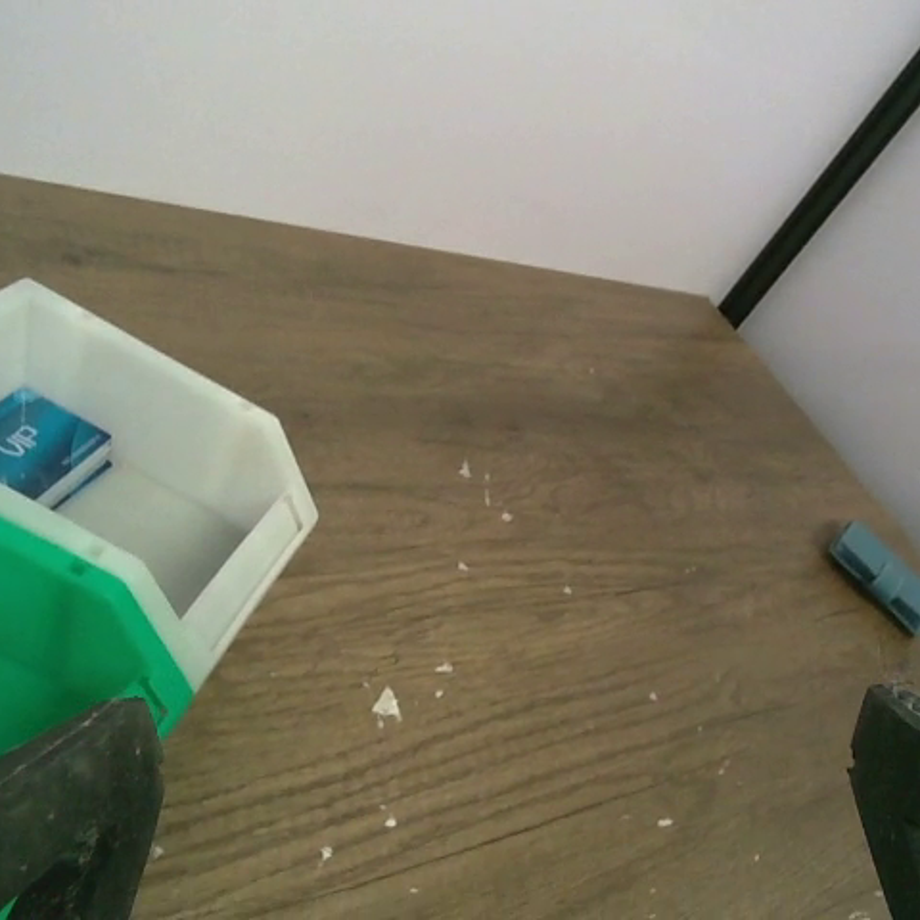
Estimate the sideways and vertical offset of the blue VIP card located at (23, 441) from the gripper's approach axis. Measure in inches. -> Left 9in / down 3in.
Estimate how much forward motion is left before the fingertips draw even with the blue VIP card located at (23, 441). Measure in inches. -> ~11in.
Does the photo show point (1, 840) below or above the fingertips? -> Below.
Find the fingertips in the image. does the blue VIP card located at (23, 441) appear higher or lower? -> Higher.
